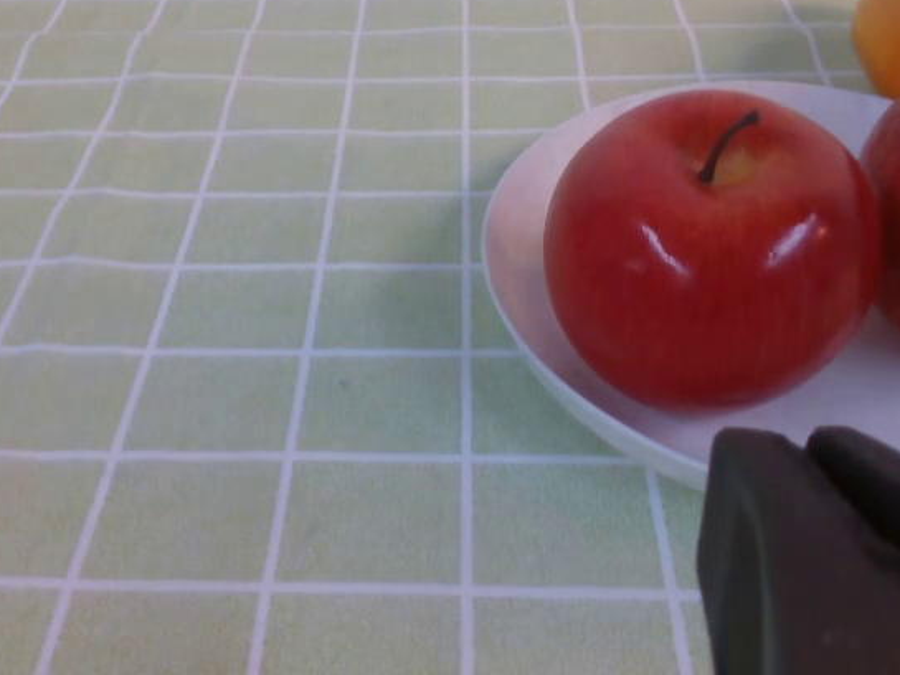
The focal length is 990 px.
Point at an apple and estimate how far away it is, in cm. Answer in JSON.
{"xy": [714, 221], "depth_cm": 22.7}
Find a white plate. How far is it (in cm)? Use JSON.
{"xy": [879, 390], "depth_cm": 27.8}
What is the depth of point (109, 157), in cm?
38.4
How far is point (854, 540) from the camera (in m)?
0.085
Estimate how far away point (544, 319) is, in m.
0.292
